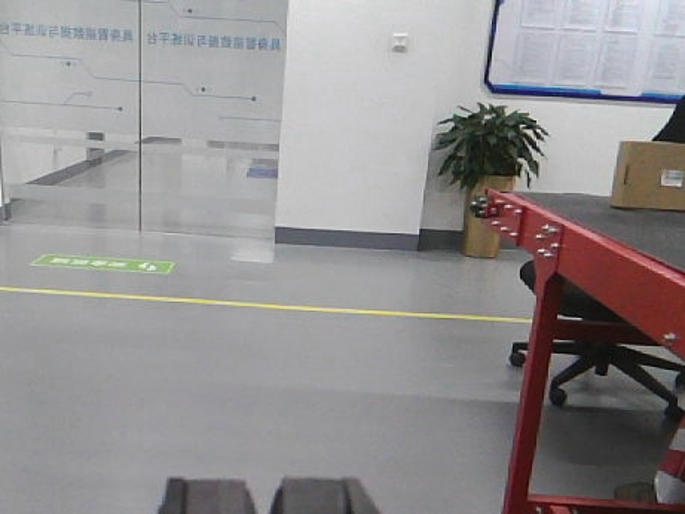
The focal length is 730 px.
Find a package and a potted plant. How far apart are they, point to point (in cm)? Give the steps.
Package: pixel (660, 174), depth ≈ 167.7 cm
Potted plant: pixel (492, 141), depth ≈ 434.1 cm
Gap across the image ≈ 89.1 cm
Depth gap = 434.1 - 167.7 = 266.4 cm
Total distance = sqrt(gap across the image^2 + depth gap^2) = sqrt(89.1^2 + 266.4^2) = 280.9 cm
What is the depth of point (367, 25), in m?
4.404
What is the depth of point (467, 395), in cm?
254.5
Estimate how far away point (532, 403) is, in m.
1.575
